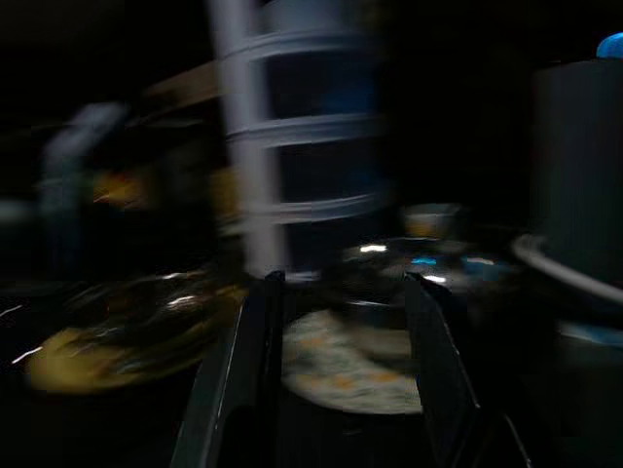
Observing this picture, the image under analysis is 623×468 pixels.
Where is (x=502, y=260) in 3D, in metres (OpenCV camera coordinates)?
(0.167, 0.027, 0.340)

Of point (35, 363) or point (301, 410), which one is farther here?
point (35, 363)

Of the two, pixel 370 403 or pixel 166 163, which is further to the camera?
pixel 166 163

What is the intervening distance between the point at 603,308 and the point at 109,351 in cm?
44.3

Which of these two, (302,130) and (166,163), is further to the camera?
(166,163)

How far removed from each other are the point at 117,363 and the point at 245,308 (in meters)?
0.32

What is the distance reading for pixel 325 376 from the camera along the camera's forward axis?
322 millimetres

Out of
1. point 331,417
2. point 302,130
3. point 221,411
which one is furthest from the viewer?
point 302,130

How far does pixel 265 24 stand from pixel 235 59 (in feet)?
0.19

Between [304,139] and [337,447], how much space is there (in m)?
0.35

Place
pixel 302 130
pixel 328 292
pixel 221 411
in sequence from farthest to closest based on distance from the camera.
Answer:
pixel 302 130, pixel 328 292, pixel 221 411

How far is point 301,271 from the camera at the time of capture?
0.54 meters

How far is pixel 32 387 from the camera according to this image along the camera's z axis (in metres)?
0.36

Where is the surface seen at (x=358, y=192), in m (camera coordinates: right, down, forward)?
(0.062, -0.048, 0.510)

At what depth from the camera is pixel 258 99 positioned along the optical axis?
1.646 feet

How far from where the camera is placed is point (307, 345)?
0.37 metres

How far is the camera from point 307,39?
18.79 inches

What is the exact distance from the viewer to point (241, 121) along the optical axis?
51.8 cm

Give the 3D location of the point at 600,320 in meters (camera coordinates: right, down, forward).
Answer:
(0.267, 0.084, 0.359)

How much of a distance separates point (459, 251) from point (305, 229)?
0.21 meters

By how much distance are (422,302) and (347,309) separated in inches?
8.98

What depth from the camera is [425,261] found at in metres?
0.38

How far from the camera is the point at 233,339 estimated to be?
0.08m
